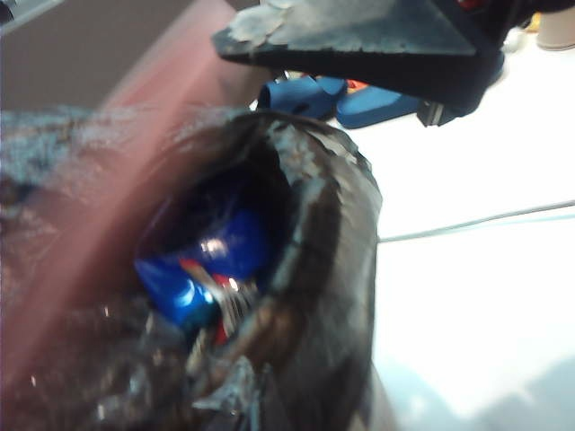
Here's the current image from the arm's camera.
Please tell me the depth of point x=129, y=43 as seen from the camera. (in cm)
around 66.2 centimetres
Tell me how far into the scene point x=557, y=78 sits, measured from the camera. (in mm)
around 600 millimetres
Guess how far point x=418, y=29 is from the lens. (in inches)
around 4.7 inches
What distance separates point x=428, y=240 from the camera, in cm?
around 47.5 centimetres
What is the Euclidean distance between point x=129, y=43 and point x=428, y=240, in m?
around 0.554 metres
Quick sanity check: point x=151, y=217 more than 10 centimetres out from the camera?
yes
